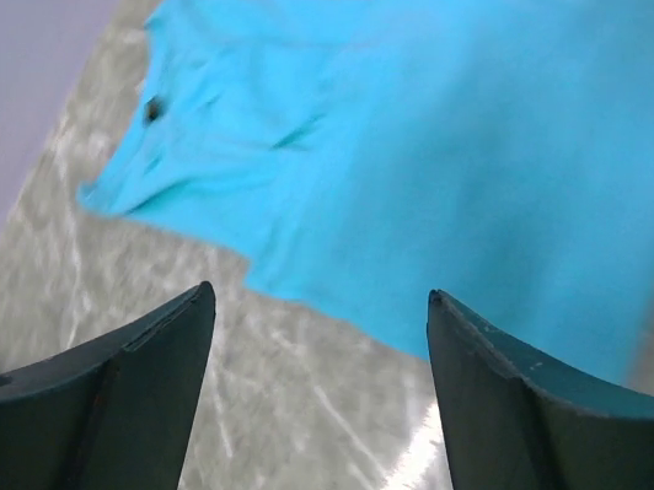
Determine the distance from the surface at x=480, y=179 to the surface at x=84, y=485. Reply in plain English. Around 245 millimeters, point to point.
For this image, determine the depth of the surface at x=577, y=189. Reply in plain English. 251 millimeters, roughly.
i need the depth for the surface at x=84, y=485
Reply in plain English. 77 millimeters, roughly.
How far does the surface at x=138, y=136 lie from the point of view of this shot? Reply in plain English. Depth: 407 millimeters.
what is distance of the surface at x=6, y=53 to the camera
Reply in plain English. The depth is 418 millimeters.
When you look at this picture and think about how far things are from the camera, which would you say is nearer, the surface at x=60, y=290 or the surface at x=374, y=138? Reply in plain English. Pretty sure it's the surface at x=374, y=138.
Under 100 millimeters from the camera, the surface at x=480, y=179? Return a boolean. False
